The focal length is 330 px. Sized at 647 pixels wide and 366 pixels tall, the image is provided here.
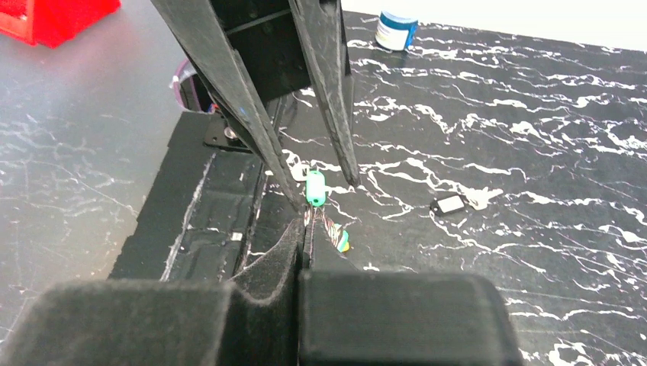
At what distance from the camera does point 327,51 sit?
139 millimetres

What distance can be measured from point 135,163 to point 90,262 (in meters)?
0.13

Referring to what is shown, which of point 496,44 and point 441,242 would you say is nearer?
point 441,242

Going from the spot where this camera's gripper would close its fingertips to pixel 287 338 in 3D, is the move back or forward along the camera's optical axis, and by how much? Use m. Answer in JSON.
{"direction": "back", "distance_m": 0.076}

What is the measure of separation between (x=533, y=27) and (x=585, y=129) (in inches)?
10.45

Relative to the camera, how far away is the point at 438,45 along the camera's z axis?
1.930 ft

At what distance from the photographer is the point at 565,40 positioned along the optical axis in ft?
2.08

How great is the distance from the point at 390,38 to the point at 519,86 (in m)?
0.23

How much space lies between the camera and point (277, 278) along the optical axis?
3.12 inches

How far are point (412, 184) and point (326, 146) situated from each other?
0.12 m

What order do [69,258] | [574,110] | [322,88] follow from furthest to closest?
1. [574,110]
2. [69,258]
3. [322,88]

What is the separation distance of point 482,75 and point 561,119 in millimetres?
139

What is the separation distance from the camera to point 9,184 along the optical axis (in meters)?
0.37

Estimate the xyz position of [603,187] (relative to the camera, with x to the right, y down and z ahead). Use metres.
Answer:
(0.373, 0.002, 0.437)

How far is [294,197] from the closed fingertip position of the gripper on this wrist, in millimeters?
15

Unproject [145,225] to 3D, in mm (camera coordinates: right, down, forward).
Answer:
(-193, 42, 355)

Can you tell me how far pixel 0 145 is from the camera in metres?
0.40

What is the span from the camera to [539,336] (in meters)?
0.32

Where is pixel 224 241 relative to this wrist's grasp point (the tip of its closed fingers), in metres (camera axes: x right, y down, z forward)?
(-0.099, 0.041, 0.205)

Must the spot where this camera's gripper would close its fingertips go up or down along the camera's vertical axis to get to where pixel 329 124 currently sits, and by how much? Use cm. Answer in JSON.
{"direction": "up", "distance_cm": 4.5}

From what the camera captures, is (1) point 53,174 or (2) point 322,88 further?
(1) point 53,174

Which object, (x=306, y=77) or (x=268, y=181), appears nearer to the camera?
(x=306, y=77)

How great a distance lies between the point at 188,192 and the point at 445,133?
34.9 centimetres

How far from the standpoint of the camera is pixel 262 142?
0.473 feet

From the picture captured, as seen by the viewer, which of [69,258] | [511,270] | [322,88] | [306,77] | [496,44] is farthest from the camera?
[496,44]

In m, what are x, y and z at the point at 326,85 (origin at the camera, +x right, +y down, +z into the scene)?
(0.001, -0.043, 0.141)

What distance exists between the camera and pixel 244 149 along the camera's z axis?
420mm
